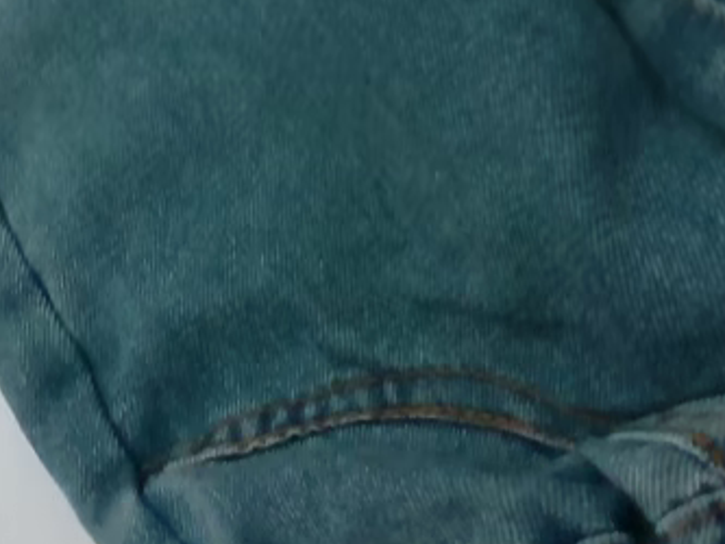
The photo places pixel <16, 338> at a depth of 0.27 metres.
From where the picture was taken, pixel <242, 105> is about 0.27 metres away.
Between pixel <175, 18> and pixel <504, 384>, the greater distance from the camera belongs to pixel <175, 18>.
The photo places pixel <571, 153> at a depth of 0.24 metres.
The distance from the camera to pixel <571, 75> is 0.25 metres.
